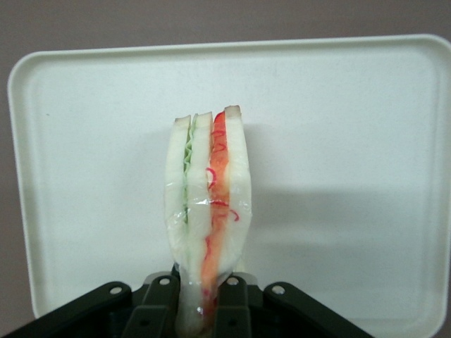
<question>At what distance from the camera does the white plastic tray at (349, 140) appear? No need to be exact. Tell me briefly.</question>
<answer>I'd estimate 234 millimetres.</answer>
